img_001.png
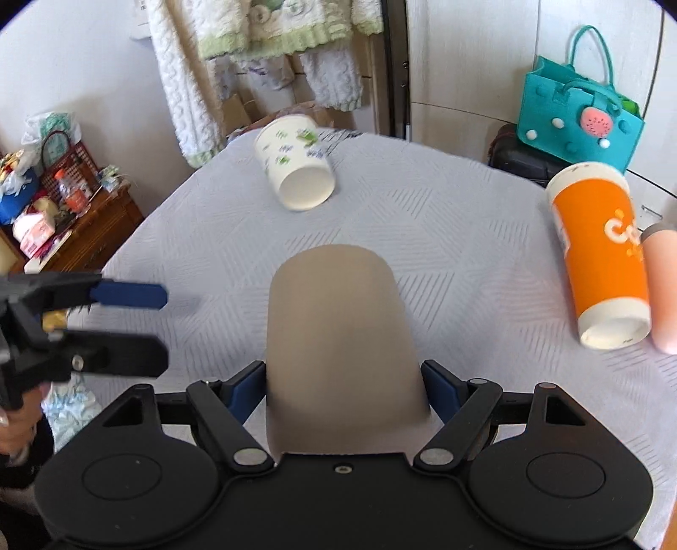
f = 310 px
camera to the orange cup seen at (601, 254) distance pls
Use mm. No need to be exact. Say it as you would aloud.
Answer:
one hundred sixty millimetres
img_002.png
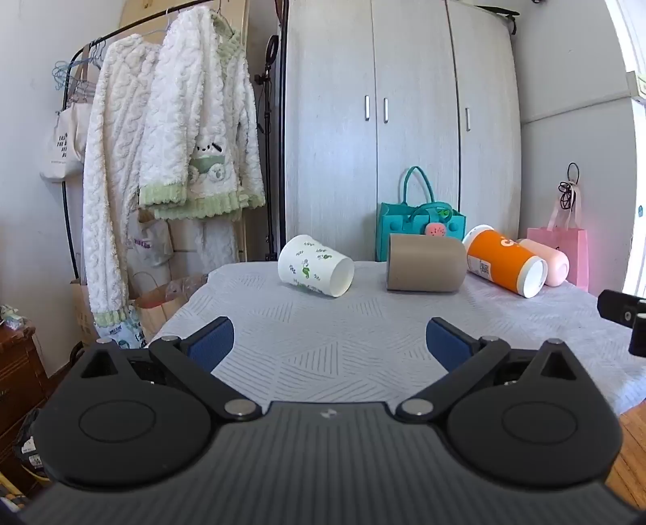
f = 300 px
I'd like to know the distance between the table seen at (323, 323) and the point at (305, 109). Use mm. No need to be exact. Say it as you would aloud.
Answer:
nine hundred eleven millimetres
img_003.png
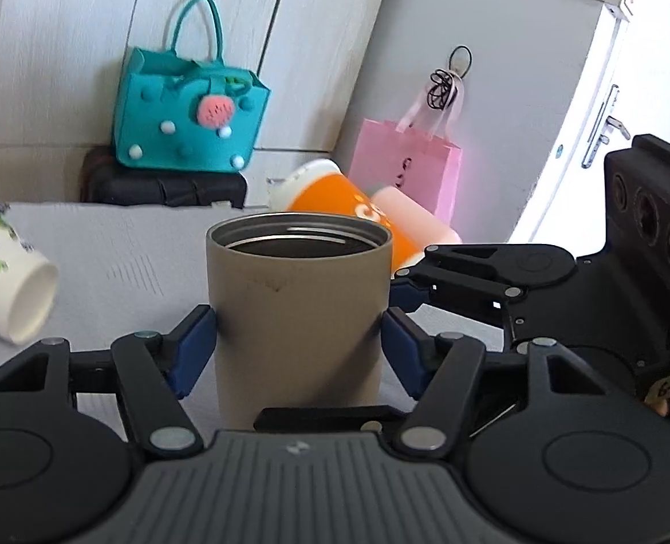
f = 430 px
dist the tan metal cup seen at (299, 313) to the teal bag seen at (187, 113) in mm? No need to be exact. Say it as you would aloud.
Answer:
seven hundred nineteen millimetres
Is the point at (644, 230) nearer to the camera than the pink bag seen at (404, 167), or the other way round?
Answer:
the point at (644, 230)
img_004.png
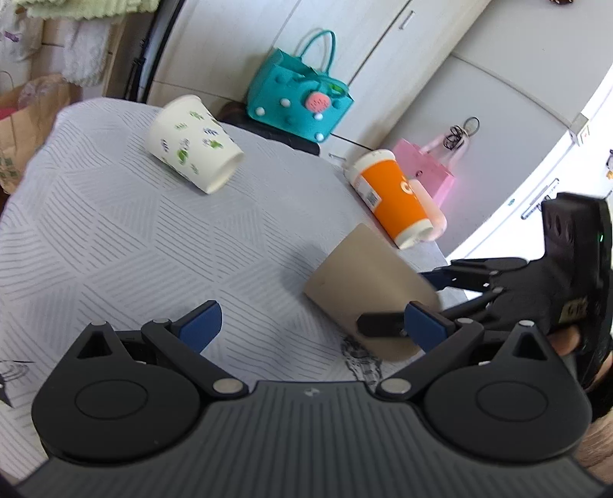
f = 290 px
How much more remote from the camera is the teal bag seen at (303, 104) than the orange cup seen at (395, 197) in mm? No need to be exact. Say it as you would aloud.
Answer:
four hundred seven millimetres
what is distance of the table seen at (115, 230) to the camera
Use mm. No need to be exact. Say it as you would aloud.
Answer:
one hundred seventy-eight millimetres
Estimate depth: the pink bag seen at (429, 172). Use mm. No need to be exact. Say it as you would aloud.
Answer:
nine hundred seventy-nine millimetres
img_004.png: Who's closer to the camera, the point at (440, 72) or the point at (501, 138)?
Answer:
the point at (501, 138)
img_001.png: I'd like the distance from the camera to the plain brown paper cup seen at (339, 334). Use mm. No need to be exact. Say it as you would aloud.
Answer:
one hundred nineteen millimetres
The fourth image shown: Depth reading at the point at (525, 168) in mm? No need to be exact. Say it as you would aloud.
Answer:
seven hundred twenty-seven millimetres
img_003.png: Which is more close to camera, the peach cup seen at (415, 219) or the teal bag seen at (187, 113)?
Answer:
the peach cup
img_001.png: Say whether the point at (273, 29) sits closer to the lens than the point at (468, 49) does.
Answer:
yep
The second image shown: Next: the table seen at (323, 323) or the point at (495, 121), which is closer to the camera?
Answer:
the table seen at (323, 323)
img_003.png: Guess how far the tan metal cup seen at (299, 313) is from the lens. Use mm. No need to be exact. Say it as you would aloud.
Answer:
one hundred twenty-eight millimetres
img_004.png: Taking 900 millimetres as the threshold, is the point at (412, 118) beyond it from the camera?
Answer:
yep
